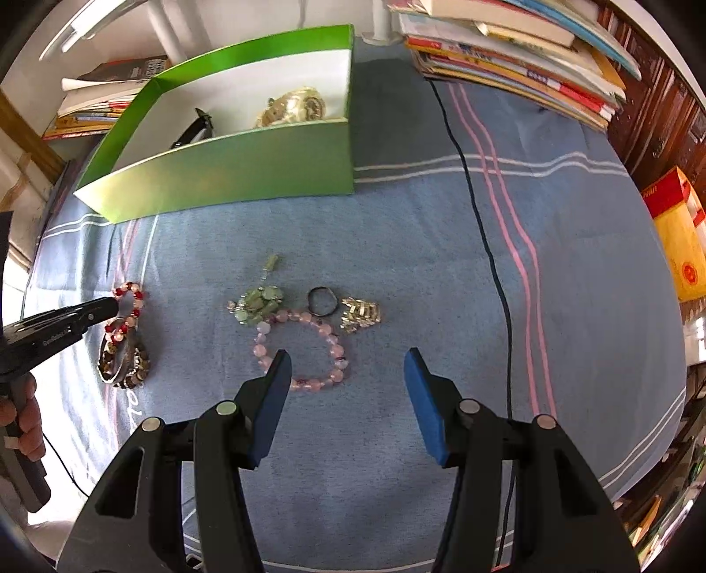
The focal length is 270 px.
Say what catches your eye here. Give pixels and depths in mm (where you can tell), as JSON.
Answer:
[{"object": "dark ring", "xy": [323, 301]}, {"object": "pale pink bead bracelet", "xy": [302, 352]}, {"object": "brown bead bracelet", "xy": [136, 368]}, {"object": "pale cream wristwatch", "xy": [293, 108], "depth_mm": 192}, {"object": "thin dark cable", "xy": [484, 239]}, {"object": "silver metal bangle", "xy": [115, 359]}]

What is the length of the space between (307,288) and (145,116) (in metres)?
0.332

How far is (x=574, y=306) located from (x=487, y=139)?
170 millimetres

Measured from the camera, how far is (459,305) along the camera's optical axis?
168 mm

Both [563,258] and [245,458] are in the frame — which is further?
[563,258]

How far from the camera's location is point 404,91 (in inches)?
9.28

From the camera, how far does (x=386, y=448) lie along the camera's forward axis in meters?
0.144

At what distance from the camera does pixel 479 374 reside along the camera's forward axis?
0.501ft

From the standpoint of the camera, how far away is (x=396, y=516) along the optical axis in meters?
0.127

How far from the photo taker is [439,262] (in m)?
0.179

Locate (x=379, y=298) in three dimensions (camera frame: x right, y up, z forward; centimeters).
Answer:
(1.9, -0.7, 17.5)

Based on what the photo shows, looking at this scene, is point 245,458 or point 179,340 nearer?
point 245,458

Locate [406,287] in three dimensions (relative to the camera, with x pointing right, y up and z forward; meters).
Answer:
(0.037, -0.001, 0.175)

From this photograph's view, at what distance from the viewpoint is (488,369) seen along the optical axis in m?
0.153

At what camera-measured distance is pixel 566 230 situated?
17.7cm

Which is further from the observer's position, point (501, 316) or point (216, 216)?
point (216, 216)

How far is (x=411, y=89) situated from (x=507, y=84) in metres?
0.125

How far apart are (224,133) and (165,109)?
0.141 meters
